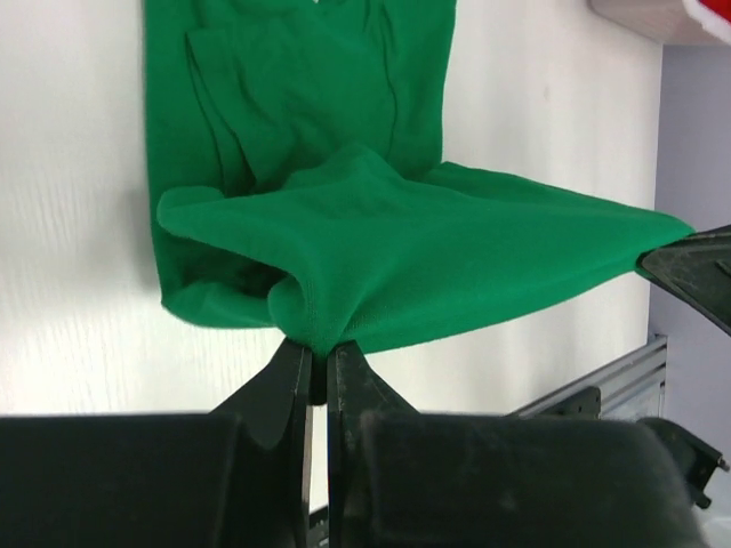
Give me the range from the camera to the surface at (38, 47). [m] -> About 0.235 m
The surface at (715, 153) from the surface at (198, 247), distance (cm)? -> About 70.5 cm
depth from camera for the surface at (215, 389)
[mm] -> About 316 mm
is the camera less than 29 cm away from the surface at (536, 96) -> No
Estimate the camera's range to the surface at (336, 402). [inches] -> About 3.5 in
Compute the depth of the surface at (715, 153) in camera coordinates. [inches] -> About 27.0 in
